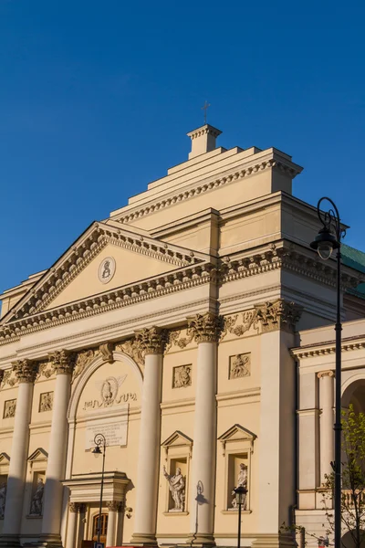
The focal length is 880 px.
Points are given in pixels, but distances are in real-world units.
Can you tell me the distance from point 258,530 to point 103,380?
39.3 feet

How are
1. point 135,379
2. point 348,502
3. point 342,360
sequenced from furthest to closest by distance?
point 135,379
point 342,360
point 348,502

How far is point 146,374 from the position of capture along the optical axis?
37156mm

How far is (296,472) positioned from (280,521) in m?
1.86

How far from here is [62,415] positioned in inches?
1639

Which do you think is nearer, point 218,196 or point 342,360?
point 342,360

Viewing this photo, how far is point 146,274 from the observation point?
38.6 m

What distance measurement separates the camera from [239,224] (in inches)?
1411

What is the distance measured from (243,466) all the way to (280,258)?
7.98 meters

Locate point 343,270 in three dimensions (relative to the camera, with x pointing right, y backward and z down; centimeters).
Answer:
(652, -3553, -13)

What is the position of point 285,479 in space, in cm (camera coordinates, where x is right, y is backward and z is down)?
(365, -3119, 728)

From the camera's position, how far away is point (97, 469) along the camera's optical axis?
39062 mm

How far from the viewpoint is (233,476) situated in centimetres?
3328

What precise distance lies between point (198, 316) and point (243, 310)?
6.35 ft

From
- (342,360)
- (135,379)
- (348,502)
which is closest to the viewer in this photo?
(348,502)

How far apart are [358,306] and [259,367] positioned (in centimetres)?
771

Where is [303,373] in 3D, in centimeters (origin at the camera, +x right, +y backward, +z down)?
(451, -3269, 369)

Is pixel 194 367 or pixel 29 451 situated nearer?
pixel 194 367

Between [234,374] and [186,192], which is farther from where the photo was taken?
[186,192]

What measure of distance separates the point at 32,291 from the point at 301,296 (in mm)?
15944

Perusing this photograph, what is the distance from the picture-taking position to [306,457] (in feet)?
103

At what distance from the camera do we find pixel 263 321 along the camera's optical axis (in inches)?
1320

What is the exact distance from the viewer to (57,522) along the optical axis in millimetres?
39781
